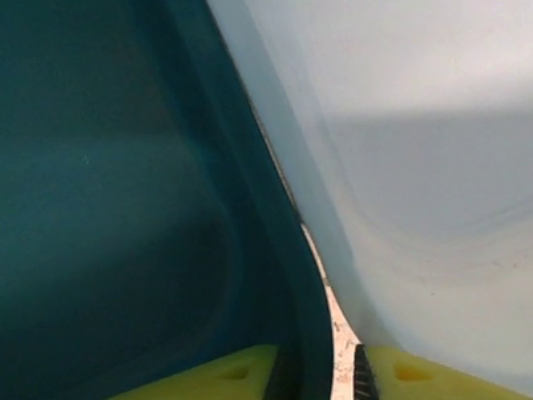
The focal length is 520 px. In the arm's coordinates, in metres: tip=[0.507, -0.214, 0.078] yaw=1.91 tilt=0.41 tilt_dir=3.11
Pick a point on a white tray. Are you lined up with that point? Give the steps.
White tray: pixel (528, 129)
Going straight down, the gripper lands at: (316, 355)
Error right in the picture ≈ 0.068 m
Error up in the picture ≈ 0.044 m
Picture right, in the arm's axes = (cos(yaw), sin(yaw)) = (cos(1.91), sin(1.91)) = (-0.333, 0.943)
Picture up, in the arm's axes = (-sin(yaw), cos(yaw)) = (-0.943, -0.333)
Move = error right * picture right + error up * picture up = 0.068 * (-0.333, 0.943) + 0.044 * (-0.943, -0.333) = (-0.064, 0.049) m
Target = tip + move = (0.507, -0.214) + (-0.064, 0.049) = (0.443, -0.165) m
Length of the move = sqrt((-0.064)^2 + 0.049^2) = 0.081 m
Lined up (within 0.02 m)? 0.081 >= 0.02, so no
